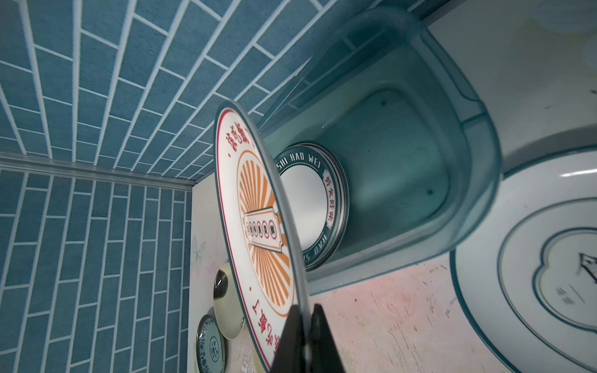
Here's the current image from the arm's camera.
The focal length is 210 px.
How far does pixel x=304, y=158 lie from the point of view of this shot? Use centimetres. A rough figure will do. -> 33 cm or so.
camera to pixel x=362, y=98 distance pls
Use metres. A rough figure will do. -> Approximately 0.31 m.
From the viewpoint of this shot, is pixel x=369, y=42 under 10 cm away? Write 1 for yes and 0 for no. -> 0
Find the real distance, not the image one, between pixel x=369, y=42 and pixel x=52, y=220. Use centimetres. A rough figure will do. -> Looks like 84 cm.
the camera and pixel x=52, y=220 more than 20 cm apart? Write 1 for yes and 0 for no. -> 1
